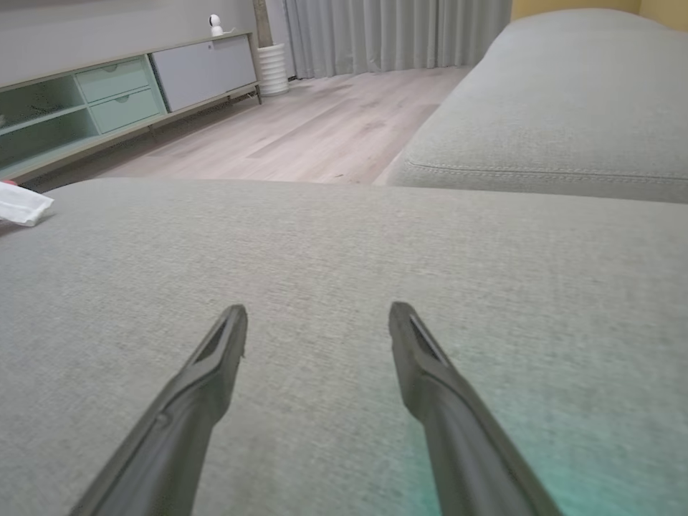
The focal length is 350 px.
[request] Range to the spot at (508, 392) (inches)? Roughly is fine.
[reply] 4 inches
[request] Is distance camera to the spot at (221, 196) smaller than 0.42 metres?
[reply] yes
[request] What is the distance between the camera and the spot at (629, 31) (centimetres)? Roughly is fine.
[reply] 92 centimetres
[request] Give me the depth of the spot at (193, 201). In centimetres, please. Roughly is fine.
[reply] 29 centimetres
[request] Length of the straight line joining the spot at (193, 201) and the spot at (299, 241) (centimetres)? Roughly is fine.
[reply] 14 centimetres
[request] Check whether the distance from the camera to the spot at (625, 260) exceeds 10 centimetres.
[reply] yes
